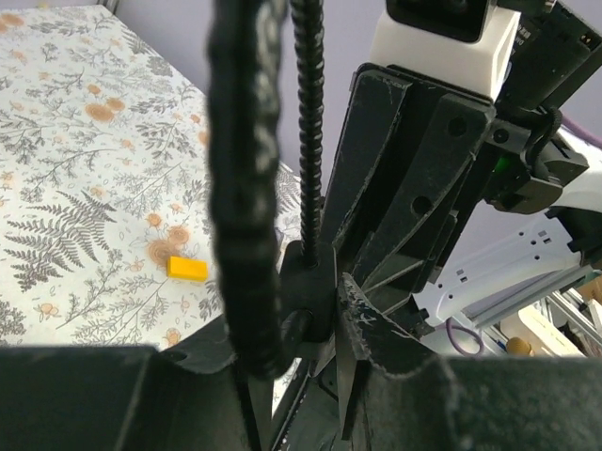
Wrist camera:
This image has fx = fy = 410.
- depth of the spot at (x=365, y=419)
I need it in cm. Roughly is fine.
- Looks like 7 cm.
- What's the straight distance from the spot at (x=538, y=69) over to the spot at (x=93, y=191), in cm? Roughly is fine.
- approx 52 cm
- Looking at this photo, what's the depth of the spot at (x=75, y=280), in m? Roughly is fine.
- It's roughly 0.45 m from the lens.
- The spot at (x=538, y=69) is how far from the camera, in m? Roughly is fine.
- It's roughly 0.21 m from the lens.
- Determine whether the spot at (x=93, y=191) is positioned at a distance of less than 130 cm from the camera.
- yes
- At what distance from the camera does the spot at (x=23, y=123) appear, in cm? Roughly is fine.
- It's about 54 cm away.
